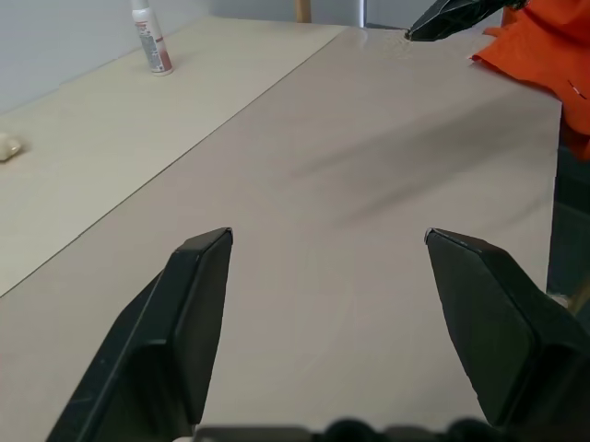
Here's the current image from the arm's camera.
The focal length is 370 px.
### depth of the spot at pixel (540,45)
20.3 in

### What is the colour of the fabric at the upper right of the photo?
Bright orange

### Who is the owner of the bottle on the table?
The photo does not show who owns the bottle, so I cannot tell.

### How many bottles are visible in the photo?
One bottle

